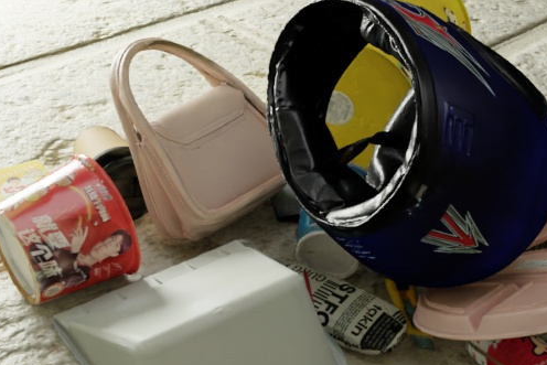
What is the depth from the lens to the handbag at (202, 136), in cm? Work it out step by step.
Edge pixels: (150, 37), (213, 233)
True span across the view ≈ 23.4 cm
Span in the image = √((213 − 150)² + (233 − 37)²) = 206 px
Focal length ≈ 1010 px
Distance = focal length × true span / span in the image = 1010 × 23.4 / 206 = 114.7 cm
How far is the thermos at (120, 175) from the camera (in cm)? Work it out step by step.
Edge pixels: (78, 136), (146, 210)
True span across the view ≈ 11.8 cm
Span in the image = √((146 − 78)² + (210 − 136)²) = 100 px
Distance = focal length × true span / span in the image = 1010 × 11.8 / 100 = 119.2 cm
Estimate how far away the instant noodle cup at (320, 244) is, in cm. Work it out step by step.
Edge pixels: (300, 213), (358, 270)
True span across the view ≈ 9.1 cm
Span in the image = √((358 − 300)² + (270 − 213)²) = 81 px
Distance = focal length × true span / span in the image = 1010 × 9.1 / 81 = 113.5 cm
